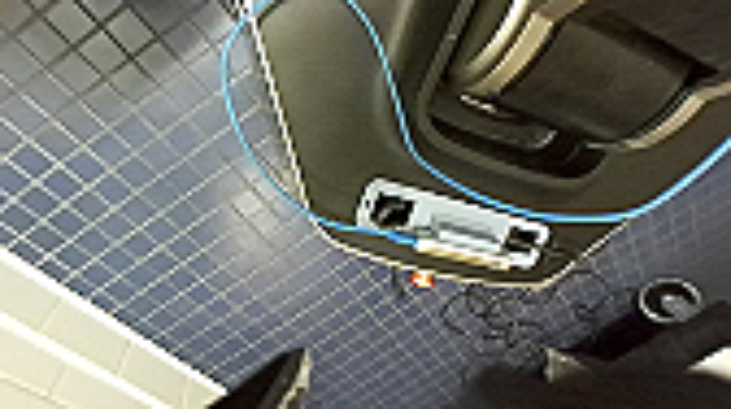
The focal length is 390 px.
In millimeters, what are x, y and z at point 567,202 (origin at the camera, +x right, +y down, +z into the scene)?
(224, -15, 420)

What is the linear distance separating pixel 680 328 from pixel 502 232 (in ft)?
2.65

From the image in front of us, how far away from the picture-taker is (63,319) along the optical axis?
2.202 feet

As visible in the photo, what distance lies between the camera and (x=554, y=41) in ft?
0.83

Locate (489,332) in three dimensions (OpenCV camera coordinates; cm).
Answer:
(33.7, 30.7, 101.5)

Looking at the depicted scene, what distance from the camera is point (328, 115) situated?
1.073 feet

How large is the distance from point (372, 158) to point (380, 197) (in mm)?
38

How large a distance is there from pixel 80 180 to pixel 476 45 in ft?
2.17

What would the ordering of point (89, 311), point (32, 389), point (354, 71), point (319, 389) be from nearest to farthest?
1. point (354, 71)
2. point (32, 389)
3. point (89, 311)
4. point (319, 389)

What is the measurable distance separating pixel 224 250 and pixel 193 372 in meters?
0.32

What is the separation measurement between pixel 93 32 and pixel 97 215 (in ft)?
0.98

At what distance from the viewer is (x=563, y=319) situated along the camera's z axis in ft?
3.46

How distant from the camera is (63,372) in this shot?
634 millimetres

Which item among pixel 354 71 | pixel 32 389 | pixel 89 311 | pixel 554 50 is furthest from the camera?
pixel 89 311

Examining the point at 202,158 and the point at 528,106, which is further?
the point at 202,158

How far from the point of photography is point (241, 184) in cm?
69.9

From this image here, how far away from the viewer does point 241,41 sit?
23.03 inches

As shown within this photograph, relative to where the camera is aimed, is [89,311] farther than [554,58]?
Yes

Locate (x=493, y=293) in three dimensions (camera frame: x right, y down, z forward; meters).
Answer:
(0.328, 0.192, 0.956)

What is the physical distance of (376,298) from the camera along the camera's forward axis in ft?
2.90

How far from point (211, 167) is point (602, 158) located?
0.58m

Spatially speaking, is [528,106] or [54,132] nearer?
[528,106]

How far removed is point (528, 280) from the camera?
448 mm
